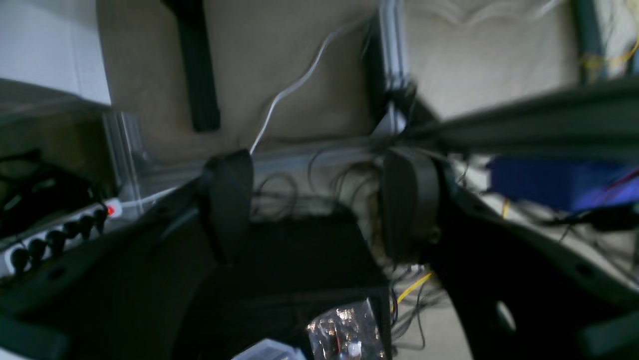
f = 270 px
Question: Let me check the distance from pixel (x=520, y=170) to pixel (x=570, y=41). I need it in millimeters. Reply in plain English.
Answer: That's roughly 843 millimetres.

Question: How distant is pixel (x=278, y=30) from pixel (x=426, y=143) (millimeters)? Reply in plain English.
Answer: 547 millimetres

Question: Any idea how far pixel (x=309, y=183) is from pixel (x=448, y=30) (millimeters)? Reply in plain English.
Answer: About 631 millimetres.

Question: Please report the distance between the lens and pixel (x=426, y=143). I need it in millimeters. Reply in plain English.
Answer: Approximately 501 millimetres.

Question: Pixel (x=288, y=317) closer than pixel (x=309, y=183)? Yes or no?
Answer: Yes

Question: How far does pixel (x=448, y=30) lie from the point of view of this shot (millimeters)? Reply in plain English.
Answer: 821 millimetres.

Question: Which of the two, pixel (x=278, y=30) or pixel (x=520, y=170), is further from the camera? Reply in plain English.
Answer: The farther one is pixel (x=278, y=30).

